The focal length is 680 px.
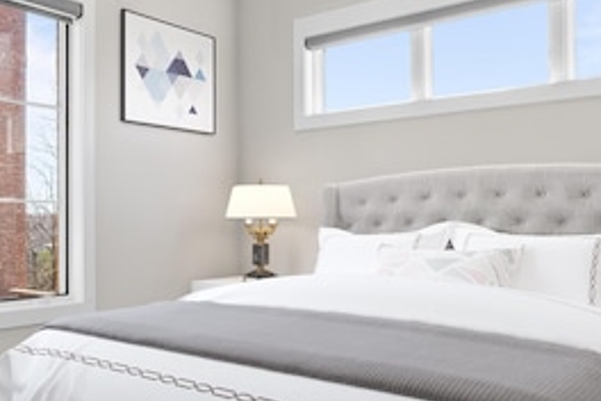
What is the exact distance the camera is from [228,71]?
4.80m

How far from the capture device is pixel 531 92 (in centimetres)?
372

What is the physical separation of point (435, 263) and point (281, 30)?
92.0 inches

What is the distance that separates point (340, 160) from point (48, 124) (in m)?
1.78

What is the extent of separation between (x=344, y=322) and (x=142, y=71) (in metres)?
2.57

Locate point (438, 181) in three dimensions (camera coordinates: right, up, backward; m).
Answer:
(0.73, 0.10, -3.84)

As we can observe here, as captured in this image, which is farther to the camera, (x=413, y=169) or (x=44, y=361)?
(x=413, y=169)

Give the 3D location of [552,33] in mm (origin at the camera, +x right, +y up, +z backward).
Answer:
(1269, 853, -3738)

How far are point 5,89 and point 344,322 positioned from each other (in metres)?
2.40

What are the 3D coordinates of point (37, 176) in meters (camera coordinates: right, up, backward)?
(-1.46, 0.13, -3.65)

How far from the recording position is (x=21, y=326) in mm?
3401

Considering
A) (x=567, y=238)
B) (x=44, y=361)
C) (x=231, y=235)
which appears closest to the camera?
(x=44, y=361)

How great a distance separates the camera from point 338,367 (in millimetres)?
1603

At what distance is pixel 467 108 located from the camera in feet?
12.8

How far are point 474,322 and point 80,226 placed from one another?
7.86ft

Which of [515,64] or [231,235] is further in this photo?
[231,235]

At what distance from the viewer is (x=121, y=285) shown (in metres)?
3.95

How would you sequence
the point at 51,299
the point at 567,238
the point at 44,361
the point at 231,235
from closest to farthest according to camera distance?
the point at 44,361, the point at 567,238, the point at 51,299, the point at 231,235

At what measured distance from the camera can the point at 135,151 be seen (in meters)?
4.07

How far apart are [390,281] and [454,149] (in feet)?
5.17

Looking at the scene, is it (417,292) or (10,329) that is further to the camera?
(10,329)

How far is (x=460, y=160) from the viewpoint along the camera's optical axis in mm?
3915

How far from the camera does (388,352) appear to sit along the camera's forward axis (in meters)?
1.73
